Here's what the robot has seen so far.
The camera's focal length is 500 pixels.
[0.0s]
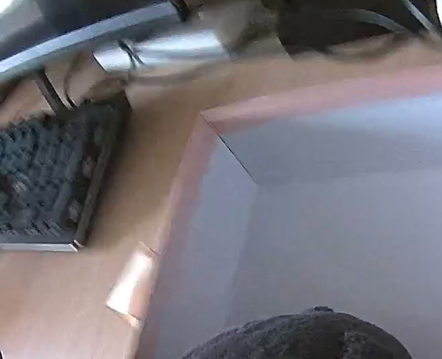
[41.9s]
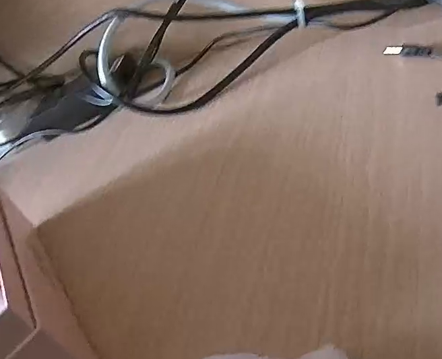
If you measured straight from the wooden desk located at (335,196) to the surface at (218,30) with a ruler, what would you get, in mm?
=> 252 mm
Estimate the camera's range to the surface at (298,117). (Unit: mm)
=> 318 mm
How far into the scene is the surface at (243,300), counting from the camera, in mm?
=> 224 mm
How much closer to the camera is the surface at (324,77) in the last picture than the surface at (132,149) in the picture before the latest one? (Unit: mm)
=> 82 mm
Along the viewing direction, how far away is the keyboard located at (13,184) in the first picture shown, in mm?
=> 437 mm
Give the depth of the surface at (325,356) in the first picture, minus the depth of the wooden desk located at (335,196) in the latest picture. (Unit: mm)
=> -140 mm
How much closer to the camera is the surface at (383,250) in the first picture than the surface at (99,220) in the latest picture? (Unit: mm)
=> 94 mm
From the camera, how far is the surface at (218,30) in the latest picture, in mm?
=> 446 mm
